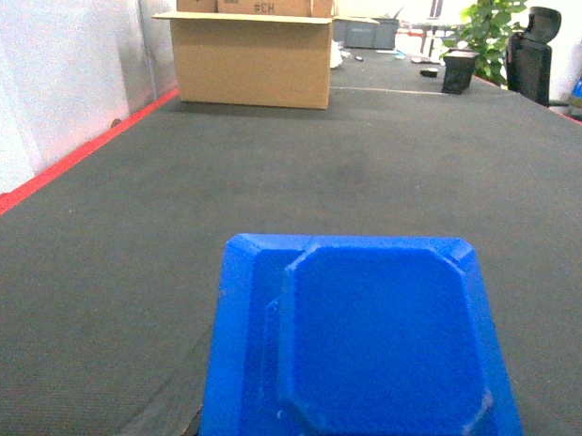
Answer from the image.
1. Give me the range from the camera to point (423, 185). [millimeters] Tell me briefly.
Point (423, 185) sits 710 millimeters from the camera.
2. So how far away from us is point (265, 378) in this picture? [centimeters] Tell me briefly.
The distance between the lens and point (265, 378) is 6.0 centimeters.
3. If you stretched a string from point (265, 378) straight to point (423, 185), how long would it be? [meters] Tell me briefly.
Between point (265, 378) and point (423, 185), the distance is 0.703 meters.
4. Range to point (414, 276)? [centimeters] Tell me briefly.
Point (414, 276) sits 6.6 centimeters from the camera.
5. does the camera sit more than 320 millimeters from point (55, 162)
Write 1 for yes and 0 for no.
1
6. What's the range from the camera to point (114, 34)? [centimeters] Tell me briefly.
The camera sees point (114, 34) at a depth of 98.3 centimeters.
